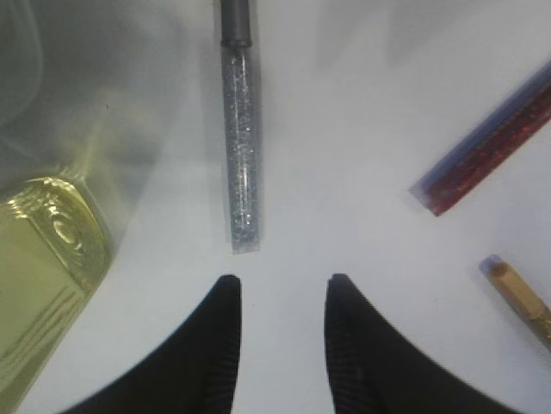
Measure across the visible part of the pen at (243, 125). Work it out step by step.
Physical size ≈ 1.3 cm
Endpoints: (225, 127), (254, 125)
Apparent size = √((254 − 225)² + (127 − 125)²) = 29 px
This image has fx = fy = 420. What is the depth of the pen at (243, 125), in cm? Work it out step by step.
Distance from the camera = focal length × physical size / apparent size = 420 × 1.3 / 29 = 18.8 cm
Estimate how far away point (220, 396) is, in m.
0.088
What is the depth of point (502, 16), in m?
0.191
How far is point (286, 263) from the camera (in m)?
0.219
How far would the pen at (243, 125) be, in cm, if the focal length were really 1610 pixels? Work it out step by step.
Distance from the camera = focal length × physical size / apparent size = 1610 × 1.3 / 29 = 72.2 cm
